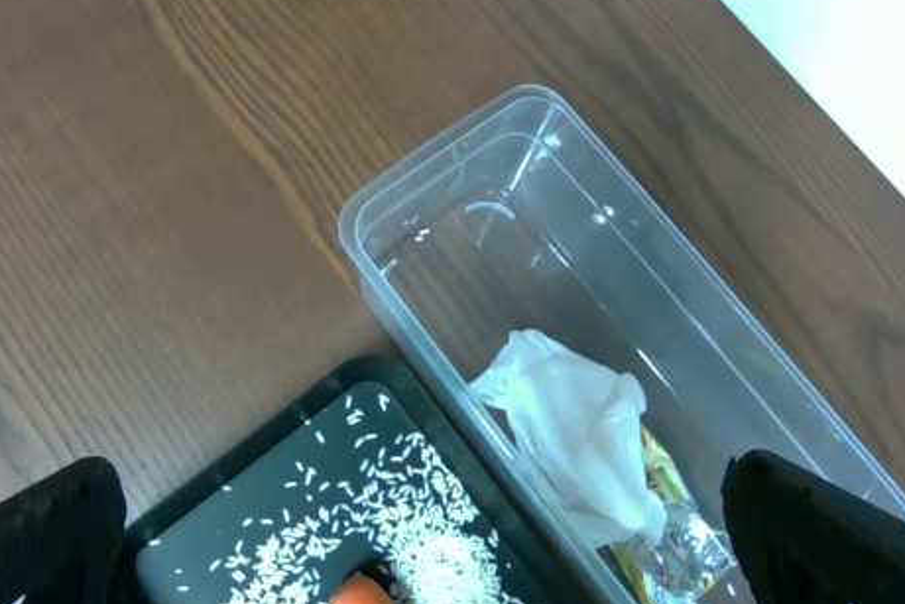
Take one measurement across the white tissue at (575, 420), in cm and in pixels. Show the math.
Physical size: about 12.8 cm
Endpoints: (510, 338), (662, 529)
Apparent size = sqrt((662 - 510)^2 + (529 - 338)^2) = 244 px
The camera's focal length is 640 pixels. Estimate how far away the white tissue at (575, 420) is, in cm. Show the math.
Depth = focal length * physical size / apparent size = 640 * 12.8 / 244 = 33.6 cm
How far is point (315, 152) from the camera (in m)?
0.403
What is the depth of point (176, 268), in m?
0.369
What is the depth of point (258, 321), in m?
0.368
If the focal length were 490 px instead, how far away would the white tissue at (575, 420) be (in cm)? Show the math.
Depth = focal length * physical size / apparent size = 490 * 12.8 / 244 = 25.7 cm
